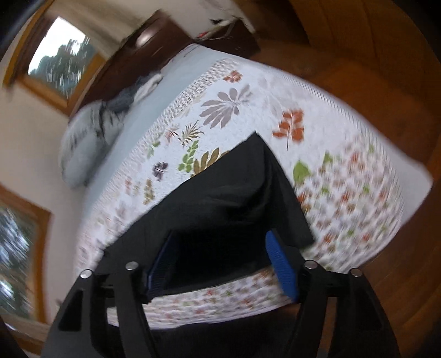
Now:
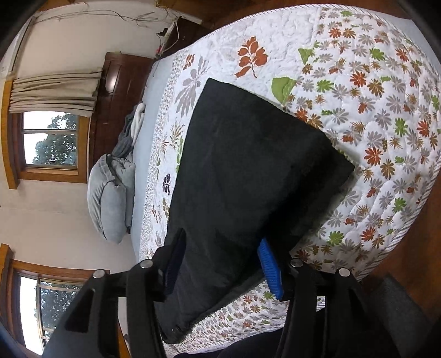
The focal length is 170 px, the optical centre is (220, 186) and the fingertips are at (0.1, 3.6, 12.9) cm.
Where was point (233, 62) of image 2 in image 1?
[275, 119]
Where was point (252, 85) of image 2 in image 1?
[282, 153]
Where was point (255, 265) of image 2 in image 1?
[231, 268]
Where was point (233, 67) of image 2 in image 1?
[273, 123]
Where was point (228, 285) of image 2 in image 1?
[199, 277]
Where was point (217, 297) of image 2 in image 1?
[179, 285]
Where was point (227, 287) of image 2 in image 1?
[197, 278]
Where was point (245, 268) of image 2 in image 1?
[221, 268]
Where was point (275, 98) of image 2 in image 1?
[292, 176]
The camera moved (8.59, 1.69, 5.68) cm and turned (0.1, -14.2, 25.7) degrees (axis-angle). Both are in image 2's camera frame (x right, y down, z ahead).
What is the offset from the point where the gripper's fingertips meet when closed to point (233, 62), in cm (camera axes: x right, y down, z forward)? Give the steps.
Same point in image 1: (275, 119)
Lens distortion: significant, but it mostly cancels in the depth
Corrected for the turn = (275, 119) rotated by (-0.1, 14.2, -25.7) degrees = (285, 84)
Shift in x = 285 - 233 = 52 px
Pixels from centre = 285 - 220 = 65 px
Depth = (focal length × move right - pixels from centre × move ahead) / shift = (170 × 8.59 - 65 × 5.68) / 52 = (1460.3 - 369.2) / 52 = 1091.1 / 52 = 21.0 cm
Right of the camera ≈ 2.1 cm
Down from the camera ≈ -19.3 cm
From the fingertips = (right, down, depth) - fingertips = (2.1, -19.3, 21.0) - (0.1, 3.6, 12.9) = (2.0, -22.9, 8.1) cm
Would the fingertips close on that exact spot? no
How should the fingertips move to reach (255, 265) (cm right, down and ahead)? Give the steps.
Same point in image 1: (231, 268)
Lens distortion: small
Corrected for the turn = (231, 268) rotated by (-0.1, 14.2, -25.7) degrees = (312, 251)
Shift in x = 312 - 255 = 57 px
Pixels from centre = 312 - 220 = 92 px
Depth = (focal length × move right - pixels from centre × move ahead) / shift = (170 × 8.59 - 92 × 5.68) / 57 = (1460.3 - 522.56) / 57 = 937.74 / 57 = 16.5 cm
Right of the camera ≈ 3.7 cm
Down from the camera ≈ 8.5 cm
From the fingertips = (right, down, depth) - fingertips = (3.7, 8.5, 16.5) - (0.1, 3.6, 12.9) = (3.6, 4.9, 3.6) cm
Would the fingertips close on that exact spot? no
